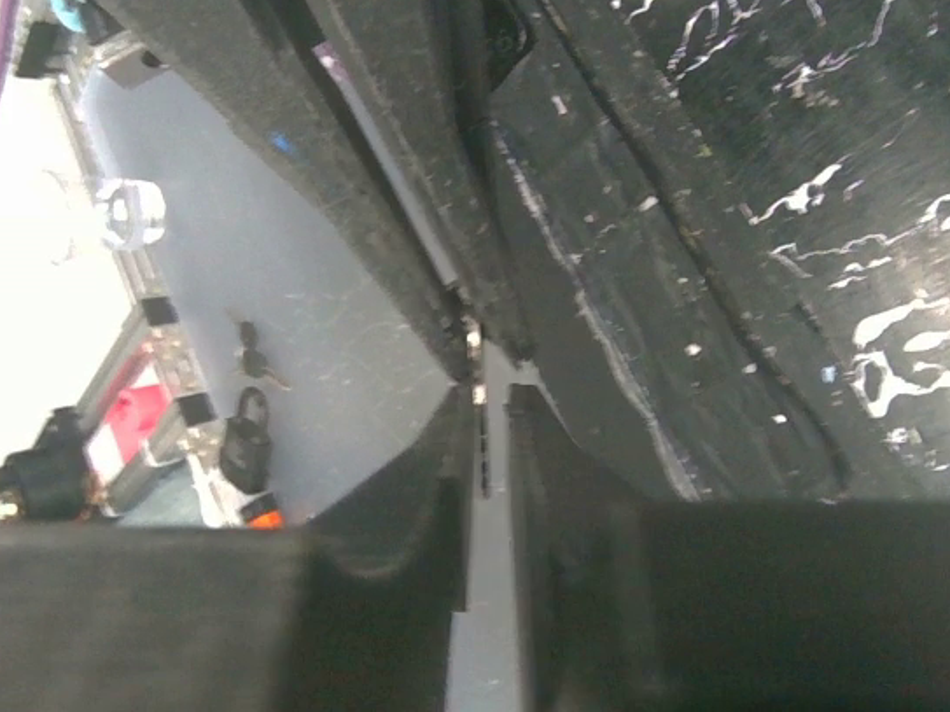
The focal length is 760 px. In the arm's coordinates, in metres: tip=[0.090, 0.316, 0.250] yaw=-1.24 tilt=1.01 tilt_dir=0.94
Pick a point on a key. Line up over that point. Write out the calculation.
Key: pixel (475, 340)
Where the gripper would land: (848, 295)
Gap right in the picture: about 0.018 m (as if seen from straight overhead; perspective puts the point's pixel left of the landing spot)
Gap up in the picture: about 0.014 m (as if seen from straight overhead; perspective puts the point's pixel below the landing spot)
Picture right, in the arm's axes = (cos(yaw), sin(yaw)) = (cos(-1.24), sin(-1.24)) = (0.325, -0.946)
Picture up, in the arm's axes = (-sin(yaw), cos(yaw)) = (0.946, 0.325)
Move = gap right * picture right + gap up * picture up = 0.018 * (0.325, -0.946) + 0.014 * (0.946, 0.325) = (0.019, -0.012) m
Goal = tip + move = (0.090, 0.316) + (0.019, -0.012) = (0.109, 0.304) m
Distance to move = sqrt(0.019^2 + (-0.012)^2) = 0.022 m
Lined up before moving (within 0.02 m)? 0.022 >= 0.02, so no
